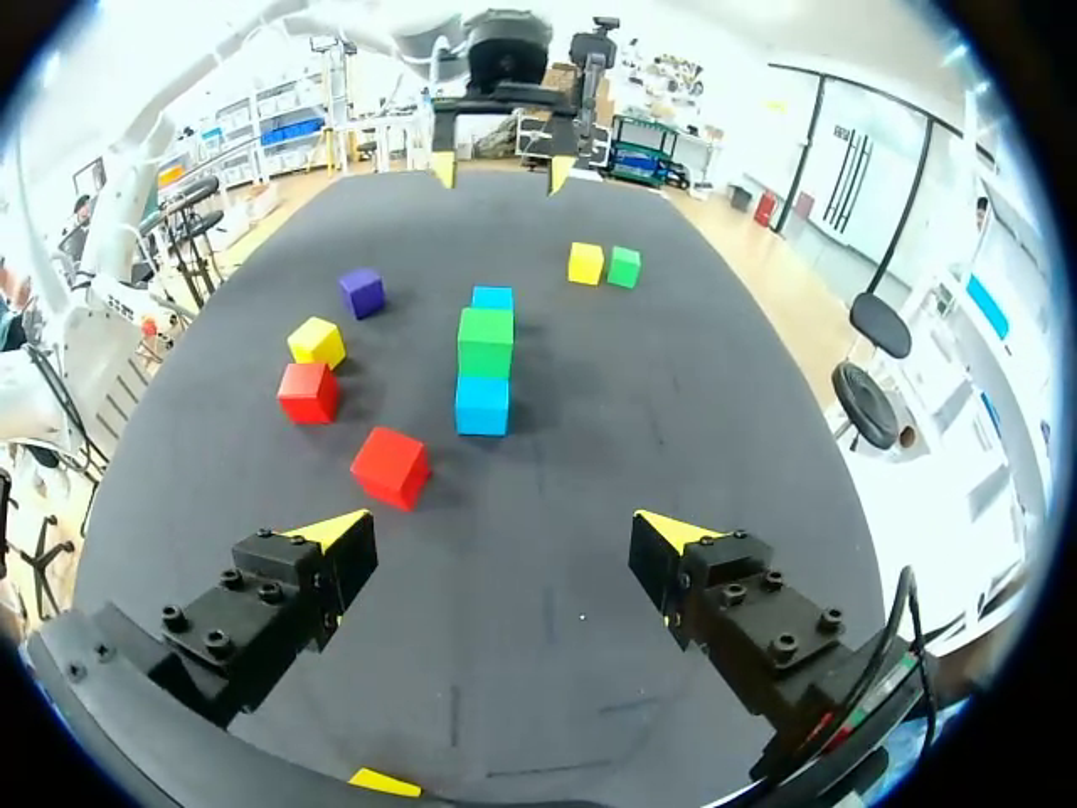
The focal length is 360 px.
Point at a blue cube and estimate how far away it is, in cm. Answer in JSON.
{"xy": [480, 396], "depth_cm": 20.2}
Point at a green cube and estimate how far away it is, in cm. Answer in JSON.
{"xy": [483, 337], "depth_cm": 18.9}
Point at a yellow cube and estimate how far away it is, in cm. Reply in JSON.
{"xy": [315, 340], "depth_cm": 21.9}
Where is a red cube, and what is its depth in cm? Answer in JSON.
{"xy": [308, 394], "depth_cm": 19.1}
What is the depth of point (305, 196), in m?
2.403
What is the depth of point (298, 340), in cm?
21.8
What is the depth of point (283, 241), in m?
0.384
